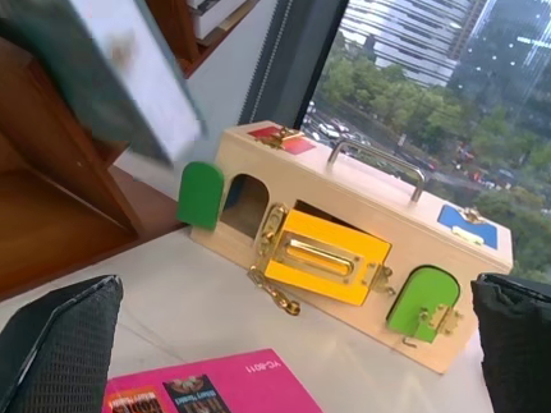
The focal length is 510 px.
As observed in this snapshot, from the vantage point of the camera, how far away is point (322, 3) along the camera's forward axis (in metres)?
0.81

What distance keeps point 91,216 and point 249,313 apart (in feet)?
0.56

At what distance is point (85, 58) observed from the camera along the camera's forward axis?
0.816 feet

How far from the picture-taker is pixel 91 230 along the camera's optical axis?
42.1 centimetres

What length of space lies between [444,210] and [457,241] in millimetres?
59

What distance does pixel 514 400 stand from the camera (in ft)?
0.27

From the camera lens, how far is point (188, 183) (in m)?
0.46

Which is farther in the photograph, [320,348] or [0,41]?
[320,348]

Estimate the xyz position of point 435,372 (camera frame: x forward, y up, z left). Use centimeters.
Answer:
(41.9, -14.1, -13.5)

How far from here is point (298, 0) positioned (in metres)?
0.72

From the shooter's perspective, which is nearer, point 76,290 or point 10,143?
point 76,290

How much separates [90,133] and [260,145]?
161 millimetres

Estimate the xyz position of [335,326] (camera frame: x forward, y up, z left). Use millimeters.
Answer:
(430, -105, -52)

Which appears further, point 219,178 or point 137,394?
point 219,178

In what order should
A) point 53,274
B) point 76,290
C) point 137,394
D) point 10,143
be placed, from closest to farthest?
point 76,290
point 137,394
point 53,274
point 10,143

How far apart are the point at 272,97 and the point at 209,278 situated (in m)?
0.36

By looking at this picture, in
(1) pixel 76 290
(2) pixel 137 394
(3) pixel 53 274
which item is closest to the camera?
(1) pixel 76 290

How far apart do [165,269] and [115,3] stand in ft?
0.80

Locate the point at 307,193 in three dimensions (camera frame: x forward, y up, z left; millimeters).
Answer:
(435, 10, -27)

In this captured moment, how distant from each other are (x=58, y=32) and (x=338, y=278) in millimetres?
280

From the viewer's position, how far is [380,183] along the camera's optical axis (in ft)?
1.52

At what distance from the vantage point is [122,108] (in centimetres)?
27.4

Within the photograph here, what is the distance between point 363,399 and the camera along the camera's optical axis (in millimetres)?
358
